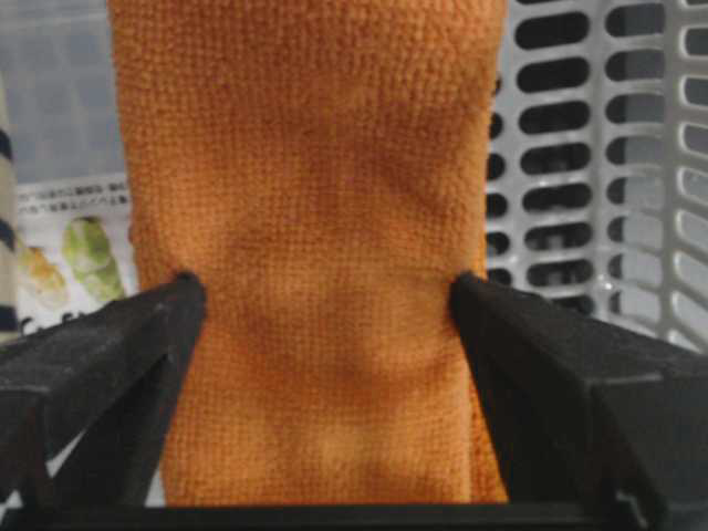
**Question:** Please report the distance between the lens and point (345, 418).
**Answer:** 6.4 inches

